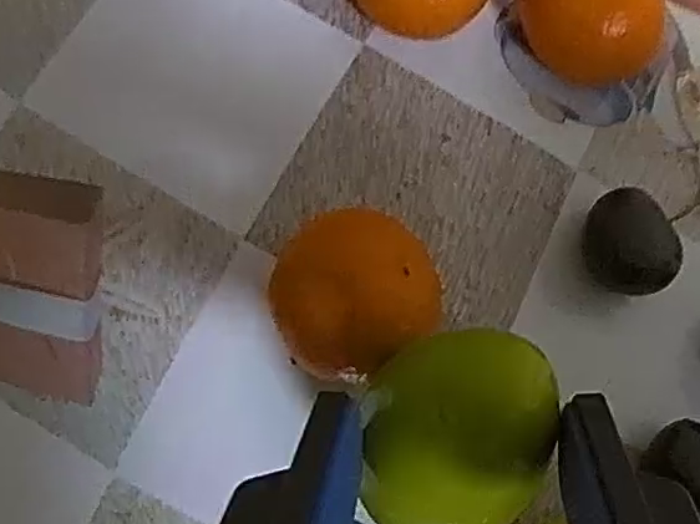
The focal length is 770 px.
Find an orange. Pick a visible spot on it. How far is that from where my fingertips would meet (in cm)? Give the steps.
Where the fingertips would meet: pixel (449, 411), depth ≈ 13.1 cm
Orange: pixel (353, 288), depth ≈ 14.7 cm
Forward = object depth − fingertip depth = 14.7 − 13.1 = 1.6 cm
Right of the fingertips ≈ -1.9 cm
Down from the fingertips ≈ -2.0 cm
Total distance = √(forward² + right² + down²) = √(1.6² + (-1.9)² + (-2.0)²) = 3.2 cm
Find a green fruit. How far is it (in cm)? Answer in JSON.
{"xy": [457, 432], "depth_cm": 11.9}
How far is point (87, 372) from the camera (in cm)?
15.3
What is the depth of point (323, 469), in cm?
9.5
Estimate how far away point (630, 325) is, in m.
0.197
